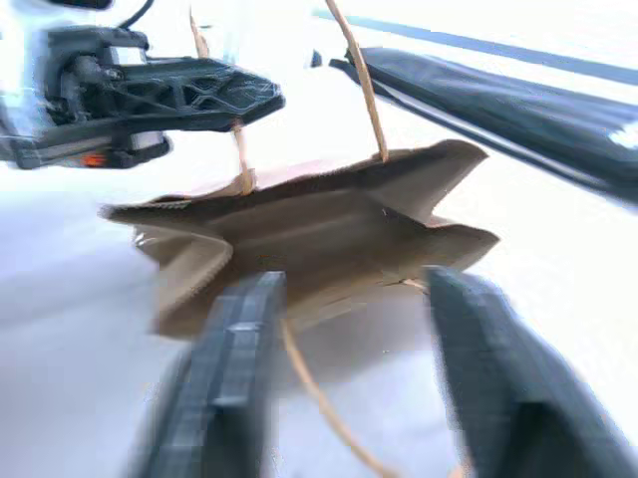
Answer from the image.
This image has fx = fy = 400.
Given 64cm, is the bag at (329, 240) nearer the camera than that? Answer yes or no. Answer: Yes
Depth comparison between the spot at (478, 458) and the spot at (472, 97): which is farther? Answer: The spot at (472, 97)
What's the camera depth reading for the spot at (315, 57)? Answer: 83.6cm
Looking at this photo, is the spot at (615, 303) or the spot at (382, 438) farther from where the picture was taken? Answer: The spot at (615, 303)
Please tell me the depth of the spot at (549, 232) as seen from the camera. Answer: 33.0cm
